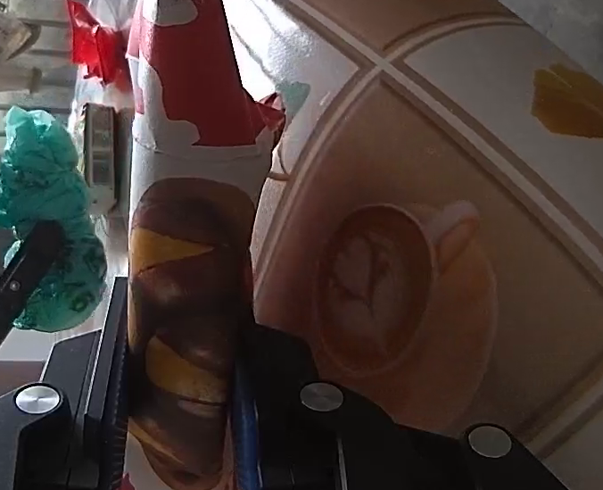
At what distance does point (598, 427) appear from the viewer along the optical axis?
3.60 inches

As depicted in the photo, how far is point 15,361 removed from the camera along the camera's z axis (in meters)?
1.389

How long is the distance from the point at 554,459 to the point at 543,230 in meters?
0.046

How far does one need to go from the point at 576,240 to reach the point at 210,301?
7.4 centimetres

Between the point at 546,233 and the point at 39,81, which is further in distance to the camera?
the point at 39,81

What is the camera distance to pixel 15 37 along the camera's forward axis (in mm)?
2062

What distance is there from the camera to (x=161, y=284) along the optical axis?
0.314 feet

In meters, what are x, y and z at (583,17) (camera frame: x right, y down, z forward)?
(0.346, -0.244, 0.545)

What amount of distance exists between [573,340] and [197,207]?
7.7 cm

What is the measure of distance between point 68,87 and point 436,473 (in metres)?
2.707

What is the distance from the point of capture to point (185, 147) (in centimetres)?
9.1

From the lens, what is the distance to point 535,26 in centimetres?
60.5

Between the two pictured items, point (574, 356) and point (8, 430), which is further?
point (574, 356)

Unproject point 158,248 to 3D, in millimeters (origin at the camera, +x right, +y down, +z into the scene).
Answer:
(-25, 1, 95)

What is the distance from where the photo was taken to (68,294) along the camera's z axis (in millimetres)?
280

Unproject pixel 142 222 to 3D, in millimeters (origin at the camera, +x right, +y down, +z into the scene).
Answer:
(-28, -4, 94)

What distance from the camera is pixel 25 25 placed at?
6.771 ft

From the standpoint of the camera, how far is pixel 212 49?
0.087m

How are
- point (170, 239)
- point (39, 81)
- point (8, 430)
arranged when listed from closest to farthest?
1. point (8, 430)
2. point (170, 239)
3. point (39, 81)

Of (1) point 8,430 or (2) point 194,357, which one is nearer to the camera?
(1) point 8,430

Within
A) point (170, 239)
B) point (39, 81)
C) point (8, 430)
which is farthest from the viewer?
point (39, 81)

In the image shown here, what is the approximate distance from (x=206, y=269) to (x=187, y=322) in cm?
1.1

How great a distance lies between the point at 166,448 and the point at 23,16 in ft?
8.386
